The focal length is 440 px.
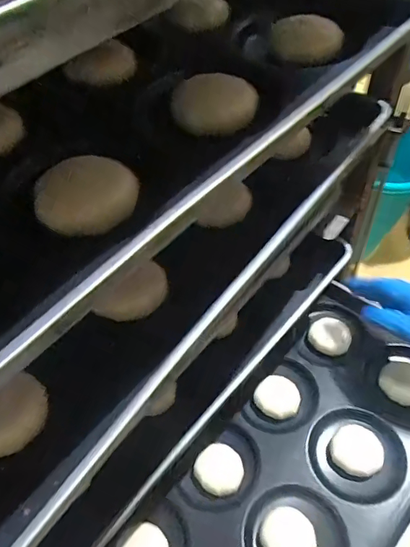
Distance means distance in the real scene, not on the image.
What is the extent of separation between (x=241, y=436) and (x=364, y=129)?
0.37 metres

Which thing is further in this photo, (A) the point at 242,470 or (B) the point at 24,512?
(A) the point at 242,470

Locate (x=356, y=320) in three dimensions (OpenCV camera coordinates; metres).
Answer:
(0.213, 0.067, 0.617)

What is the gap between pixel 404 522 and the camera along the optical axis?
0.46 meters

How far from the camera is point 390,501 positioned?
1.548ft

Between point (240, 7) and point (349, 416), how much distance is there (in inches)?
17.83

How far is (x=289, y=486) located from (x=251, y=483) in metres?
0.04

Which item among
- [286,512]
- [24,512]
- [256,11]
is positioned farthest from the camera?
[286,512]

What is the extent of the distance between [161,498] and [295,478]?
153 mm

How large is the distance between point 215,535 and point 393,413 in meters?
0.25

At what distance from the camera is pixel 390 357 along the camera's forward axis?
0.58 m

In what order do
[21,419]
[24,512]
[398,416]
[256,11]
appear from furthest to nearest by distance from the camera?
[398,416]
[256,11]
[21,419]
[24,512]

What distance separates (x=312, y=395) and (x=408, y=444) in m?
0.12

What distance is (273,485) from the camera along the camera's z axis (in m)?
0.49

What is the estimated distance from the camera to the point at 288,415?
0.54 metres

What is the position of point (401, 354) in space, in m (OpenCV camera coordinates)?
(0.258, 0.106, 0.573)

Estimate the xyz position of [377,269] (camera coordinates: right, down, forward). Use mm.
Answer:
(587, -14, 1491)

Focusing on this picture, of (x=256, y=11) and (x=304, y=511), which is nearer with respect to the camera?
(x=256, y=11)

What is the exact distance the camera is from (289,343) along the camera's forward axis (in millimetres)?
612

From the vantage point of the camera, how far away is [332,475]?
49.5 cm

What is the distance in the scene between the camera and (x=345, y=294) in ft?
2.06

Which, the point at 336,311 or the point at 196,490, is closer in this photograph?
the point at 196,490

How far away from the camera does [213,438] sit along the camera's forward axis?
0.52 m
